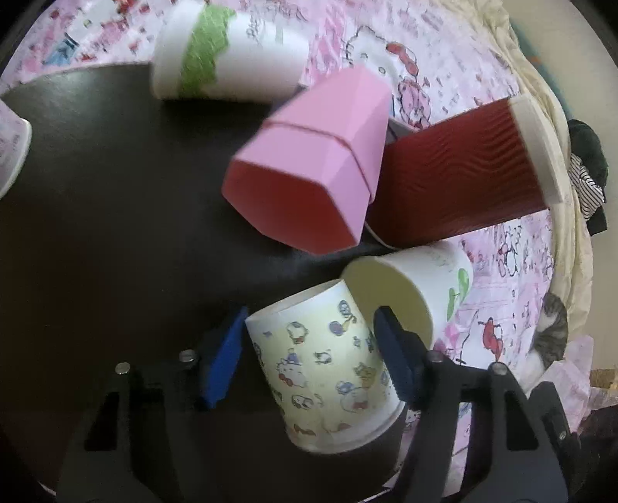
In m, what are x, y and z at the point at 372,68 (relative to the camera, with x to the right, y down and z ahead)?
(0.063, -0.183, 0.187)

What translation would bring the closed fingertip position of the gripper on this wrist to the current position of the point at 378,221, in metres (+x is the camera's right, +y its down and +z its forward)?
(0.047, -0.053, 0.027)

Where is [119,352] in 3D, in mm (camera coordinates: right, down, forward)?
(-113, 61, 96)

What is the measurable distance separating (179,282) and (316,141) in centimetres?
10.1

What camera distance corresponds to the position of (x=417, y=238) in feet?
0.478

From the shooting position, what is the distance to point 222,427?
0.115 m

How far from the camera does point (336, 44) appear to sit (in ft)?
0.571

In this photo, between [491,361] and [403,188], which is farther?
[491,361]

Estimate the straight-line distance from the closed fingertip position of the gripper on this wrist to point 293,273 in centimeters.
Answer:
2.5

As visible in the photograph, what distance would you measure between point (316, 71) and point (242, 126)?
9.4cm

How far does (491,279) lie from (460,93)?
0.839ft

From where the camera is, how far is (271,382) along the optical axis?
9.3 centimetres

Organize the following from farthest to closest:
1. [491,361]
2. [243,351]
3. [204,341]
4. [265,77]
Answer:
1. [491,361]
2. [243,351]
3. [265,77]
4. [204,341]

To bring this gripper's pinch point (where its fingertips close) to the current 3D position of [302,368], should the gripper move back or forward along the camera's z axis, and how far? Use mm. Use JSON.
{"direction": "back", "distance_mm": 44}

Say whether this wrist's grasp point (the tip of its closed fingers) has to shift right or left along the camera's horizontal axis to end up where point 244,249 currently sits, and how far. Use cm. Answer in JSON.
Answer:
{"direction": "left", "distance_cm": 3.7}

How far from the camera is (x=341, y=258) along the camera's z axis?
6.18 inches

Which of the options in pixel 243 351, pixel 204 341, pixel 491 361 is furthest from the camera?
pixel 491 361

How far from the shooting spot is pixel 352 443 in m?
0.077

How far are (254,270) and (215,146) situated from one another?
80 millimetres

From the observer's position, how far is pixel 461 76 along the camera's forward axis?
9.73 inches

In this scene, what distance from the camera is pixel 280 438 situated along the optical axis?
0.128m

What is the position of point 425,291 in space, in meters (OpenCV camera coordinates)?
(0.054, 0.021, 0.102)

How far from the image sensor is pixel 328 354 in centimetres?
8.8

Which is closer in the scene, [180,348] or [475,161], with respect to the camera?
[475,161]

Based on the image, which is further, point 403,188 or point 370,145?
point 403,188

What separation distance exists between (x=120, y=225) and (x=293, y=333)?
0.368ft

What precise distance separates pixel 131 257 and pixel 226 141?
0.293ft
